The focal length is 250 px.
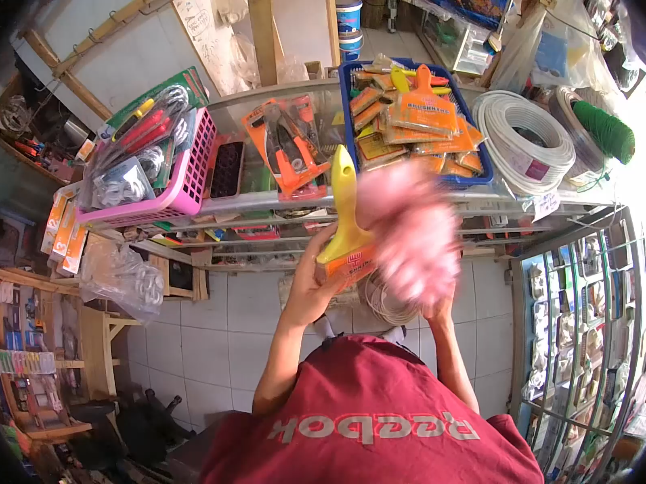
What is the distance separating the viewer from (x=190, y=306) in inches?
61.42

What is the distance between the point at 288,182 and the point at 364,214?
10.03 inches

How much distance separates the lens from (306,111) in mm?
536

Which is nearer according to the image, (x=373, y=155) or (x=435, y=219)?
(x=435, y=219)

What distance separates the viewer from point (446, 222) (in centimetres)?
24.7

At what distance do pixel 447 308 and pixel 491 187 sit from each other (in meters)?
0.280

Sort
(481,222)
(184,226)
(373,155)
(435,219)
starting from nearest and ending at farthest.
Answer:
(435,219) → (373,155) → (184,226) → (481,222)

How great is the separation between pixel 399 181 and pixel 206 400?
1891 millimetres

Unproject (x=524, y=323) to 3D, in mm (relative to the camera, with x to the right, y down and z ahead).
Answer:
(1295, 528, 1132)

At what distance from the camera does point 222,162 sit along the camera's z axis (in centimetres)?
59.4

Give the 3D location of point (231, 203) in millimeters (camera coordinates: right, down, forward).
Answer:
(-195, -82, 501)

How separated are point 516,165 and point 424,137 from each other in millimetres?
217

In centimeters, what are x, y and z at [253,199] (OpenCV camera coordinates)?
(-14.5, -8.7, 49.3)

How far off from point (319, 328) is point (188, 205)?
3.724 feet

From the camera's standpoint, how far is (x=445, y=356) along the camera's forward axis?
0.376 metres

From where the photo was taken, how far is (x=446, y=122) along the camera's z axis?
0.308 m

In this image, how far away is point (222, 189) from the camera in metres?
0.587

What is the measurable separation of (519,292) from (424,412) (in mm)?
1544

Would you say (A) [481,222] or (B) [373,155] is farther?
(A) [481,222]

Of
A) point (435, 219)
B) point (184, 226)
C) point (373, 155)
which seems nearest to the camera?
point (435, 219)

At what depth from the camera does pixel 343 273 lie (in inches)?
12.55

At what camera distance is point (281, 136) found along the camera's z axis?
0.467 m
